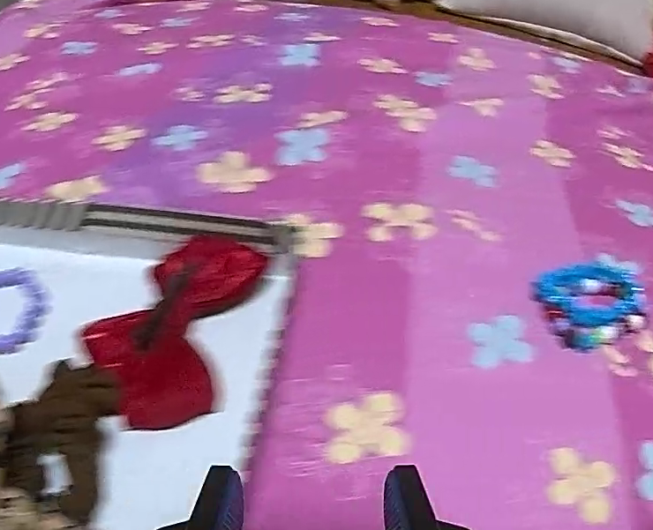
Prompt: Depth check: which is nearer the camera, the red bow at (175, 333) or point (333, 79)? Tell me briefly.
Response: The red bow at (175, 333) is the nearer one.

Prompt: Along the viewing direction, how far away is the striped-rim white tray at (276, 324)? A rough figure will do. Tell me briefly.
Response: 272 mm.

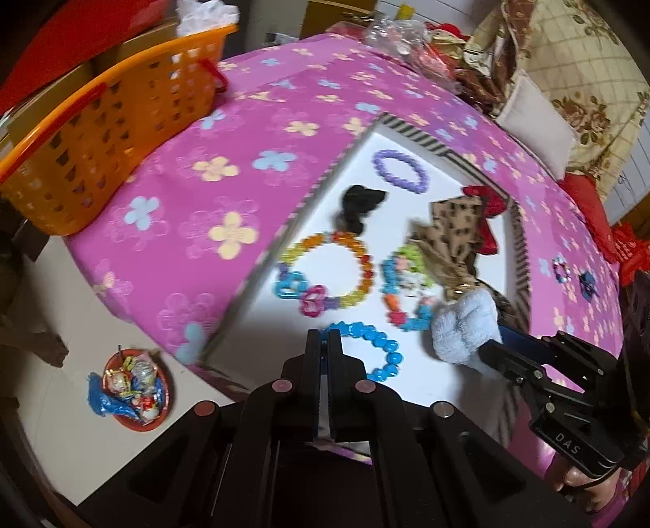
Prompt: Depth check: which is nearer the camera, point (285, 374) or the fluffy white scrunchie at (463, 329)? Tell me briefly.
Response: Point (285, 374) is the nearer one.

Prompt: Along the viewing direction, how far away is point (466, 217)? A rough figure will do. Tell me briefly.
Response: 175 mm.

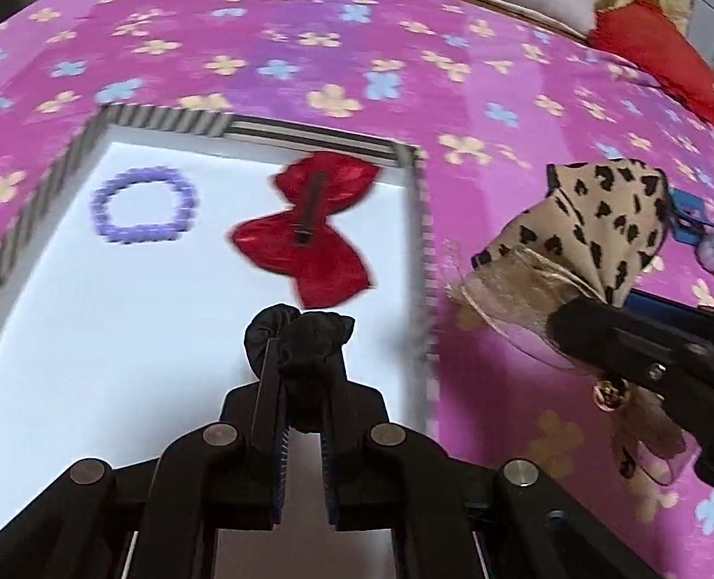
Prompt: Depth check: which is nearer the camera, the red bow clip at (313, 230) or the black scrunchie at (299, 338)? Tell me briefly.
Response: The black scrunchie is the nearer one.

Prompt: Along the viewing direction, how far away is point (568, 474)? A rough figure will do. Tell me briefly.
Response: 205 mm.

